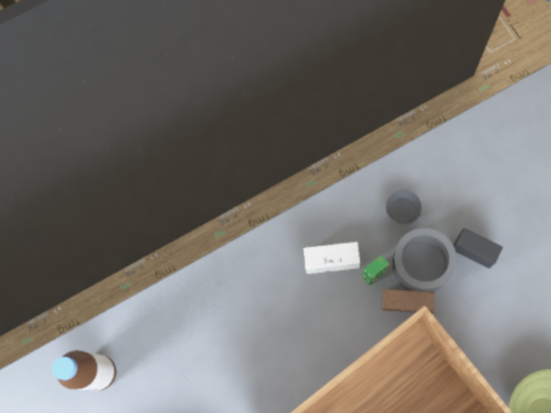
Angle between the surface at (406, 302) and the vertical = 90°
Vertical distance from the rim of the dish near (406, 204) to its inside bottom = 0.6 inches
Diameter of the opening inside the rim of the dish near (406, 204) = 2.3 inches
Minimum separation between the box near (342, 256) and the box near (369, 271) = 0.6 inches
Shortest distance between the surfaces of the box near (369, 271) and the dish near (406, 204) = 2.8 inches
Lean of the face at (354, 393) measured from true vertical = 90°
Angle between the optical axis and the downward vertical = 16°
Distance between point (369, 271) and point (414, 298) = 3.7 inches
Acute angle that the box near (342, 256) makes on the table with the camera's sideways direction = 5°
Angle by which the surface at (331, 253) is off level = 0°
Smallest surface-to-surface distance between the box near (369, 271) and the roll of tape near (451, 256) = 0.5 inches
